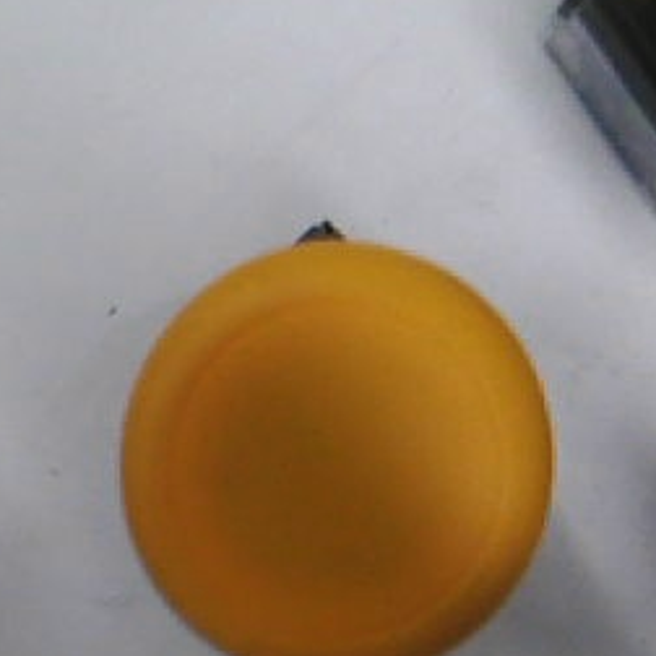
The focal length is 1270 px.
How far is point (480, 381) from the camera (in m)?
0.110
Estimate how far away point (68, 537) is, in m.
0.185
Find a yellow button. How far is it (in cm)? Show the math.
Pixel: (337, 469)
Edges: (123, 460), (550, 460)
Size in pixels = 550 - 123 = 427 px
Actual size ≈ 3.7 cm
Depth = focal length · actual size / size in pixels = 1270 · 3.7 / 427 = 11.0 cm
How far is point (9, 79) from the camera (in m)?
0.183
